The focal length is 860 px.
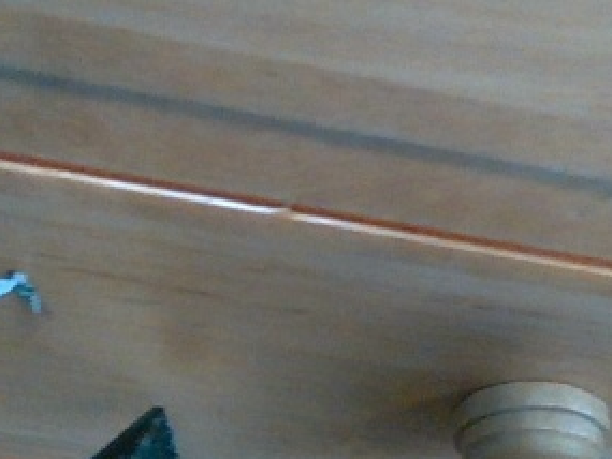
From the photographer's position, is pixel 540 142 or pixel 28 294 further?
pixel 28 294

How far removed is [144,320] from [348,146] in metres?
0.04

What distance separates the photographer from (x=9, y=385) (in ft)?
0.35

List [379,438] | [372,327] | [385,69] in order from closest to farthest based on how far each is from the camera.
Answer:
[385,69]
[372,327]
[379,438]

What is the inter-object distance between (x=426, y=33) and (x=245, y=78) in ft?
0.05

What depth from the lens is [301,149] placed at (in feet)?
0.23

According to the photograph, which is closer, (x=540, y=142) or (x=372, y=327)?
(x=540, y=142)

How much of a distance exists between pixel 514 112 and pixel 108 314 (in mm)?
48

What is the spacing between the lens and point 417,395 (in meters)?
0.10

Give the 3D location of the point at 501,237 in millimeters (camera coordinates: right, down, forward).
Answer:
(18, 1, 76)

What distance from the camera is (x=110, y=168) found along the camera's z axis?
7.3cm

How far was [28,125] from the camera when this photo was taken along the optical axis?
7.1cm

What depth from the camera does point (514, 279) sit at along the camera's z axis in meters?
0.08

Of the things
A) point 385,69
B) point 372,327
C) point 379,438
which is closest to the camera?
point 385,69

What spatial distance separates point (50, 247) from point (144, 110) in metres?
0.02

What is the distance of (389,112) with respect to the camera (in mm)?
66

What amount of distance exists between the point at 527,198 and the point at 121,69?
0.113ft

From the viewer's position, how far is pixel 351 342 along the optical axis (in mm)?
91

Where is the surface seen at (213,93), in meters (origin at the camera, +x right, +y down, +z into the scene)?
(-0.007, -0.010, 0.066)

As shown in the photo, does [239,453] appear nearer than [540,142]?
No

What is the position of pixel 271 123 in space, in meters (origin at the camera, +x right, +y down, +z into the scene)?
(-0.003, -0.008, 0.068)

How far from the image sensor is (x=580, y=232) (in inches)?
2.93

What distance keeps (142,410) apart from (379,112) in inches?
2.34
